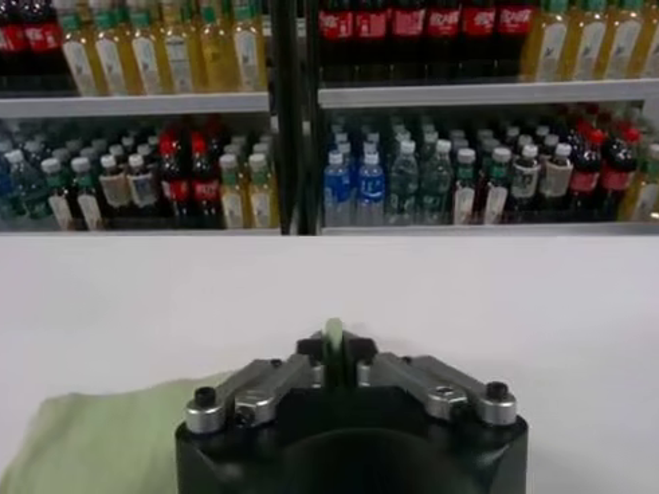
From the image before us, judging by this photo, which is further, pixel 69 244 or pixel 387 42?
pixel 387 42

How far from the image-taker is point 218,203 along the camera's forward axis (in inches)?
42.77

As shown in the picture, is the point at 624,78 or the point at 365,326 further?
the point at 624,78

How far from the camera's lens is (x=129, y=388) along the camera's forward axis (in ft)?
0.66

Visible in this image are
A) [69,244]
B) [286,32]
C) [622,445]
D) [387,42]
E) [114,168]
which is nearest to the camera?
[622,445]

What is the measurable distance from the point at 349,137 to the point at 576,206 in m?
0.57

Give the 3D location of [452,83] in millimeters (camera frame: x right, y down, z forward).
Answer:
(256, -338, 926)

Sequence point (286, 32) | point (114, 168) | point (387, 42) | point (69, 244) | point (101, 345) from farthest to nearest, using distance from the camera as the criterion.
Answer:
point (114, 168) > point (387, 42) > point (286, 32) > point (69, 244) > point (101, 345)

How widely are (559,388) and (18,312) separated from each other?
28.6 cm

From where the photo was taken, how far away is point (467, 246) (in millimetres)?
294

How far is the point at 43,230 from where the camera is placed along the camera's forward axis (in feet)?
3.66

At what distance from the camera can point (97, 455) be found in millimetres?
175

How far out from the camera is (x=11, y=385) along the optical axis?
20.5 centimetres

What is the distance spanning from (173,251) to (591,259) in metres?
0.27

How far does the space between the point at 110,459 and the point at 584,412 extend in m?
0.20

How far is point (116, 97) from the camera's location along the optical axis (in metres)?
0.94

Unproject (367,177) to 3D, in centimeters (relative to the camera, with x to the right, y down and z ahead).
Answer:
(8.6, -15.8, 102.5)

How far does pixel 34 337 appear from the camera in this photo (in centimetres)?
23.1

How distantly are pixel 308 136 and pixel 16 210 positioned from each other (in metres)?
0.77

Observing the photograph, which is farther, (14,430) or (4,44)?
(4,44)

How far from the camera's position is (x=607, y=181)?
101.7 cm

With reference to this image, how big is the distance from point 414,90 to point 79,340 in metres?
0.84

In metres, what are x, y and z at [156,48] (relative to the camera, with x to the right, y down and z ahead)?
(-0.361, -0.412, 0.924)
